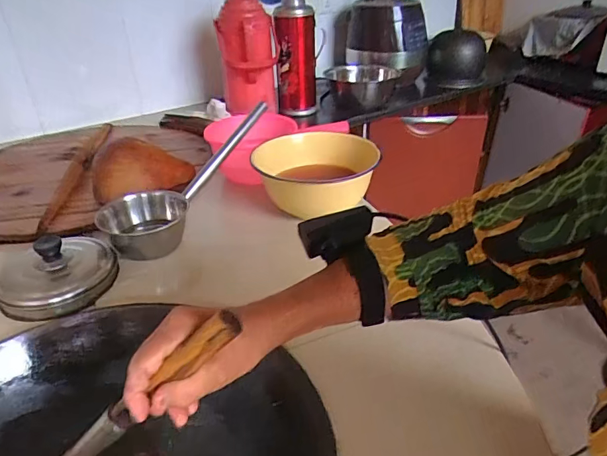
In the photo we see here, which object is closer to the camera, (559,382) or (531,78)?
(559,382)

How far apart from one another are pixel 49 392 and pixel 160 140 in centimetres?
81.3

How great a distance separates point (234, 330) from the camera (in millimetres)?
314

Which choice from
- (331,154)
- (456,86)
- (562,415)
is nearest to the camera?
(331,154)

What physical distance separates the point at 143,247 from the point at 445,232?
1.744 feet

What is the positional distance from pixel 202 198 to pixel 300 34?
772 millimetres

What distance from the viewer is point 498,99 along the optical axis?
1.841 meters

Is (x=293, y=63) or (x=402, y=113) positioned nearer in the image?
(x=293, y=63)

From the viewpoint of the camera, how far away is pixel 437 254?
0.380 meters

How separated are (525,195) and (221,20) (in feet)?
3.895

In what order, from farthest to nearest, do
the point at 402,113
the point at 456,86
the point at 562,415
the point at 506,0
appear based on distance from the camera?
the point at 506,0 > the point at 456,86 > the point at 402,113 > the point at 562,415

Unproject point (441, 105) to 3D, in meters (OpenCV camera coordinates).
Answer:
(0.525, -0.465, 1.680)

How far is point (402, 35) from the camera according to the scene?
5.606 feet

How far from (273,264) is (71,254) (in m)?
0.347

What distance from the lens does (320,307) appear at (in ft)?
1.238

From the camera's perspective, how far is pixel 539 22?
75.26 inches

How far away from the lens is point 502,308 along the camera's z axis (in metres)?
0.382

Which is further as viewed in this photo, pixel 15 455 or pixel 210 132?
pixel 210 132

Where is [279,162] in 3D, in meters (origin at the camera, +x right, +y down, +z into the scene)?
(-0.050, -0.135, 0.907)

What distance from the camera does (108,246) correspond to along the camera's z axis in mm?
768

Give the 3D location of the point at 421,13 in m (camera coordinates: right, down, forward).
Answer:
(0.466, -0.843, 1.735)

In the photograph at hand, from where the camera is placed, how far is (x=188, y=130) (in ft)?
4.289

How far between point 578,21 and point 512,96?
0.436 m
